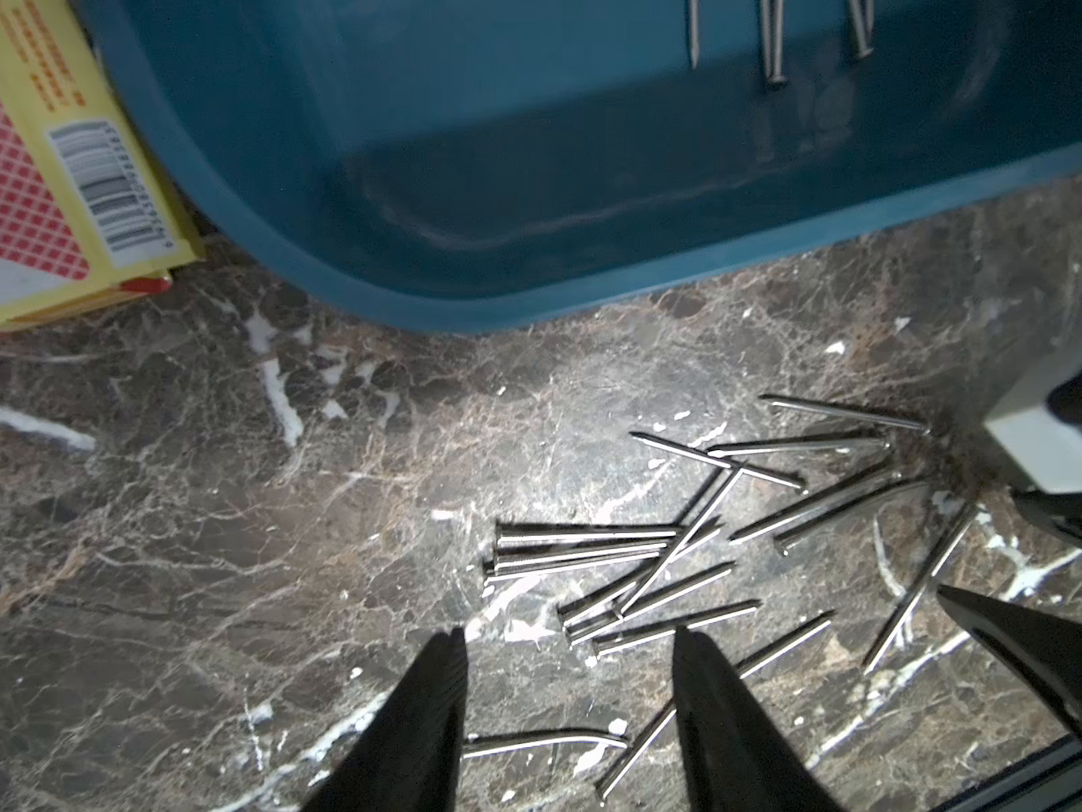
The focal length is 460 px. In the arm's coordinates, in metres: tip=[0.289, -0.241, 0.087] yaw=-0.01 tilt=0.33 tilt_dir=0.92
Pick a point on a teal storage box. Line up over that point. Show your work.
Teal storage box: at (567, 141)
Spot straight below the gripper: (532, 503)
Offset right in the picture ≈ 0.012 m
Offset up in the picture ≈ 0.110 m
Picture right, in the arm's axes = (cos(yaw), sin(yaw)) = (cos(-0.01), sin(-0.01)) = (1.000, -0.010)
Picture up, in the arm's axes = (-sin(yaw), cos(yaw)) = (0.010, 1.000)
Move = offset right × picture right + offset up × picture up = 0.012 × (1.000, -0.010) + 0.110 × (0.010, 1.000) = (0.013, 0.110) m
New position = tip + move = (0.289, -0.241) + (0.013, 0.110) = (0.302, -0.131) m
Distance to move = √(0.013² + 0.110²) = 0.111 m
Lined up before the move (within 0.02 m)? 0.111 ≥ 0.02, so no
